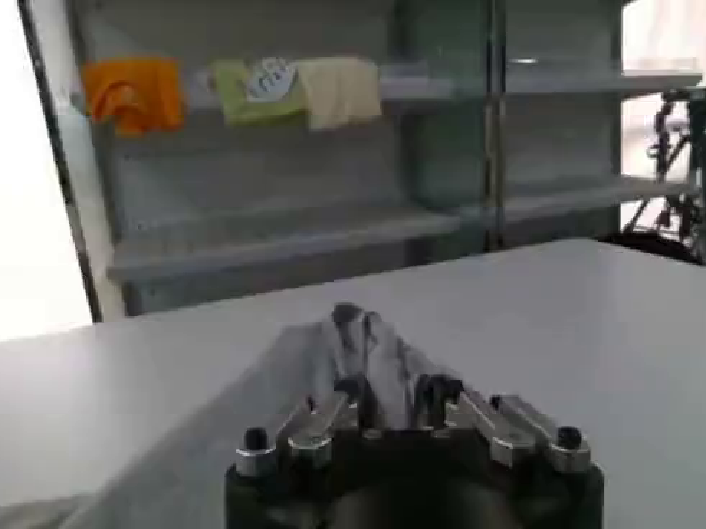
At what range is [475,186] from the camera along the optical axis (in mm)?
1297

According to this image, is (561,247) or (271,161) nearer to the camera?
(561,247)

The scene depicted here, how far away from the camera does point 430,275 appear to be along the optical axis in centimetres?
64.9

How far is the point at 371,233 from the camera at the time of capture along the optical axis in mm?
1225

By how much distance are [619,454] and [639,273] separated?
386 mm

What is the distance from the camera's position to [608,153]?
1.930m

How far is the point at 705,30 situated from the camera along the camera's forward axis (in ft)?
6.671

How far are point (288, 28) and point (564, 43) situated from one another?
1037 mm

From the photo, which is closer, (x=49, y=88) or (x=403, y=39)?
(x=49, y=88)

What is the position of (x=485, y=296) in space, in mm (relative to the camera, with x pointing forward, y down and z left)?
(550, 38, -155)

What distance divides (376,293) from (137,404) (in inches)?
11.68

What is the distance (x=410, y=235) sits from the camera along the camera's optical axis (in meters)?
1.272

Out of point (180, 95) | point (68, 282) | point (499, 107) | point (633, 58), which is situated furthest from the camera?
point (633, 58)

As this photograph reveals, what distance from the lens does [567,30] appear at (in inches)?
68.24

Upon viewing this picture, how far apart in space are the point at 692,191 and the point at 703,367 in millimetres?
1823

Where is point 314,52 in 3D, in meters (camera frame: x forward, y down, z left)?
(1.471, -0.653, 0.118)

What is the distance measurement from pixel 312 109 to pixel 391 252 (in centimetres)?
67.1

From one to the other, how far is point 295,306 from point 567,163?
5.452ft

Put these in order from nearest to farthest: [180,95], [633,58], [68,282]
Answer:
[180,95], [68,282], [633,58]

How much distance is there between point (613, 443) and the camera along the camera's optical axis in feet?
0.930

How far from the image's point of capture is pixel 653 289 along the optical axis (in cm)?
53.3

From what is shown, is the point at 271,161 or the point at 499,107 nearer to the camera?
the point at 499,107

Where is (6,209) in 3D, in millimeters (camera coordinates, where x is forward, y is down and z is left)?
(1460, -167, 1044)
